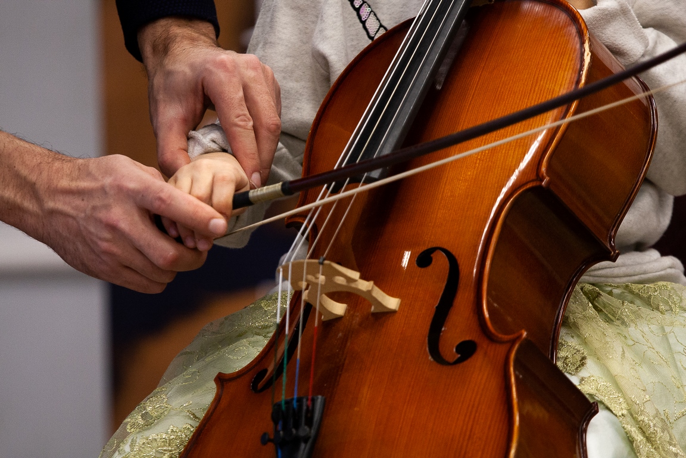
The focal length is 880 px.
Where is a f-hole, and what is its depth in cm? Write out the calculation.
Position in the image: (445, 308)
Endpoints: (437, 246), (451, 364)
Size in the image = √((451 - 437)² + (364 - 246)²) = 119 px
True size ≈ 9.5 cm
Depth = focal length · true size / size in the image = 880 · 9.5 / 119 = 70.3 cm
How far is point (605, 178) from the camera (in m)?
0.858
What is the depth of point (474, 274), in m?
0.724
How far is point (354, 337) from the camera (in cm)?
71.9
